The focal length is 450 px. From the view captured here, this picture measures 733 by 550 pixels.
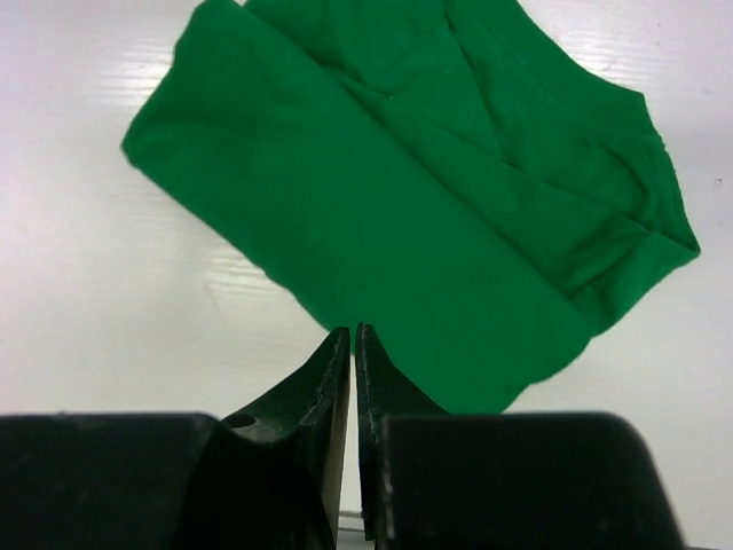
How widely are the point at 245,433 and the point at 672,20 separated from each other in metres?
0.262

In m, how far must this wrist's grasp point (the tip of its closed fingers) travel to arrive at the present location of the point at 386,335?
0.098

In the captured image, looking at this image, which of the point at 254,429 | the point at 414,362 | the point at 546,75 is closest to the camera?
the point at 254,429

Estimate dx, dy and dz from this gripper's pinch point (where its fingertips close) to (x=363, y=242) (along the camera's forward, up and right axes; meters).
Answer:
(0.089, 0.038, 0.002)

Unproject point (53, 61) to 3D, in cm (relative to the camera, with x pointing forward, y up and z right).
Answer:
(24.4, 11.8, -17.2)

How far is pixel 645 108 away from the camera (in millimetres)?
224

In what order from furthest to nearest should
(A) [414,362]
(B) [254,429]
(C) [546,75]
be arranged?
(A) [414,362] > (C) [546,75] > (B) [254,429]

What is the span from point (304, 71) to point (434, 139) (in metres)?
0.073

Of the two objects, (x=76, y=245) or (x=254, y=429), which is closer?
(x=254, y=429)

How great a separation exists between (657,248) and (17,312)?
38.8 cm

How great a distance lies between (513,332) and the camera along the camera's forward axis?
24.0cm

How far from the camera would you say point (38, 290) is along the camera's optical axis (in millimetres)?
287

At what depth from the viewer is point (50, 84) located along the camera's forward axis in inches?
9.74

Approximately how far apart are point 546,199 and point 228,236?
0.170 m

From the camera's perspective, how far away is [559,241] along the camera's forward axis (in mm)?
242

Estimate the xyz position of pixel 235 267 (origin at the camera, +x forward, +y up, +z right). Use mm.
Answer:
(271, 6, -80)

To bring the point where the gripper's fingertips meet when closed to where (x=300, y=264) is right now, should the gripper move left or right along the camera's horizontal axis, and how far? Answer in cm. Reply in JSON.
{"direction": "left", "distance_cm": 3.2}

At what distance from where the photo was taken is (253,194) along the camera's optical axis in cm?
23.9

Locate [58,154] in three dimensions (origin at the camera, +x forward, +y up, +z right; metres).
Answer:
(0.259, 0.072, -0.180)

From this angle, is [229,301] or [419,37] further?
[229,301]

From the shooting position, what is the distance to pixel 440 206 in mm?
231

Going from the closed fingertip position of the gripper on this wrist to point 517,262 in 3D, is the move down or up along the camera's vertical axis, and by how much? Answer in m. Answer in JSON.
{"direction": "up", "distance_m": 0.027}

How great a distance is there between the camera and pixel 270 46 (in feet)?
0.732

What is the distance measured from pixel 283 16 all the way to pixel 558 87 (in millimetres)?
139

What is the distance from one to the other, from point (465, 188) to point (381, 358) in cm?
14.5

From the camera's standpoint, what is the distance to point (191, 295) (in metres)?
0.280
